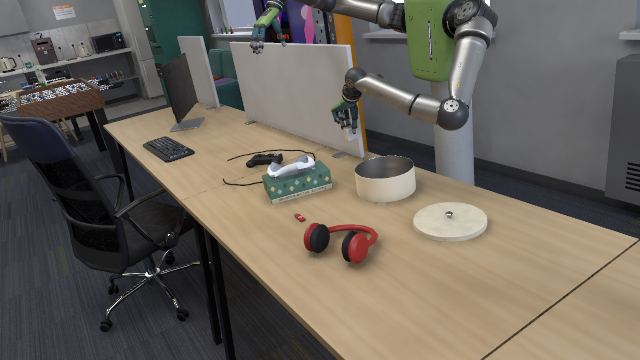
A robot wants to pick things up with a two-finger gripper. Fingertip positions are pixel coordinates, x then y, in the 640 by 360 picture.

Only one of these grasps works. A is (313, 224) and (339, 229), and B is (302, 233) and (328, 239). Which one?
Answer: B

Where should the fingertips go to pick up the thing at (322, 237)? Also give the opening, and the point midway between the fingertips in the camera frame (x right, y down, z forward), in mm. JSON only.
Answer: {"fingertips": [[300, 237], [332, 233]], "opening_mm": 89, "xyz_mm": [-9, 152, 1256]}

